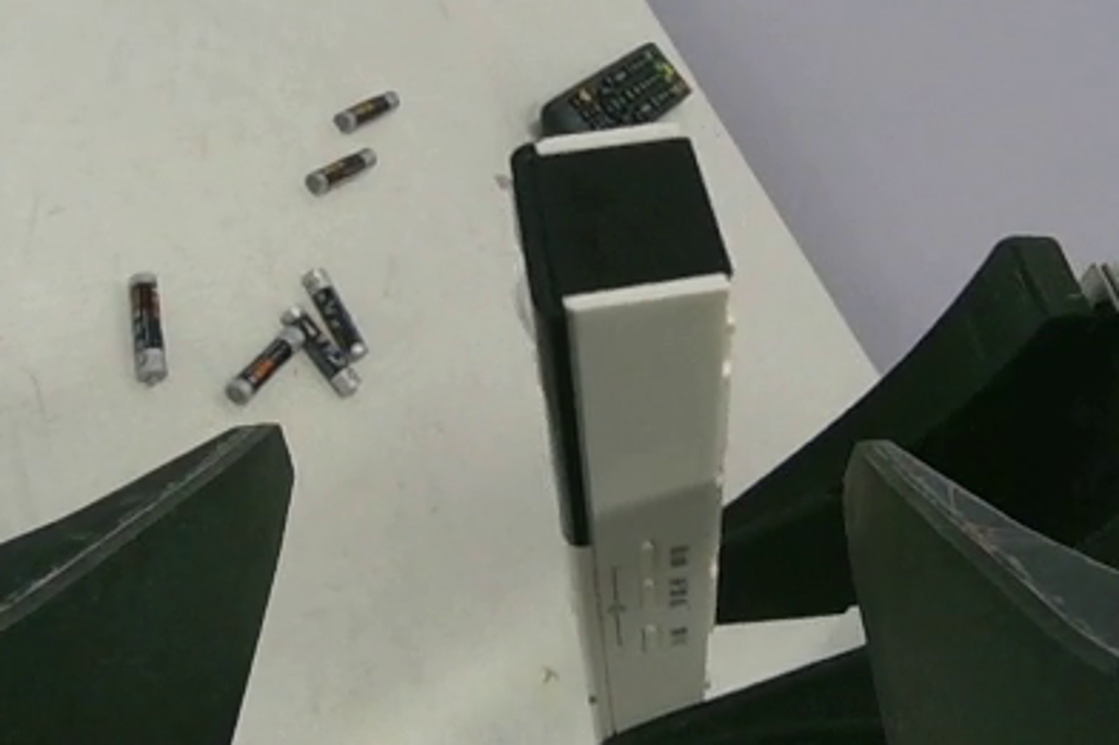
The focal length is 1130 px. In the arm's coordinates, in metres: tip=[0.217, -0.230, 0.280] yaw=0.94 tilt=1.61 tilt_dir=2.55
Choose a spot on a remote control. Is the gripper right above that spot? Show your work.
Remote control: pixel (623, 432)
Going straight down, the gripper lands at: (561, 458)
Gap right in the image ≈ -0.003 m
Gap up in the image ≈ -0.005 m, ignoring height (the point only appears above the landing spot because of the viewpoint)
Image right, in the arm's axes = (cos(yaw), sin(yaw)) = (cos(0.94), sin(0.94)) = (0.590, 0.808)
Image up, in the arm's axes = (-sin(yaw), cos(yaw)) = (-0.808, 0.590)
Move = gap right × image right + gap up × image up = -0.003 × (0.590, 0.808) + (-0.005) × (-0.808, 0.590) = (0.002, -0.005) m
New position = tip + move = (0.217, -0.230) + (0.002, -0.005) = (0.219, -0.235) m
Distance to move = √(0.002² + (-0.005)²) = 0.005 m
Lined up (within 0.02 m)? 0.005 < 0.02, so yes
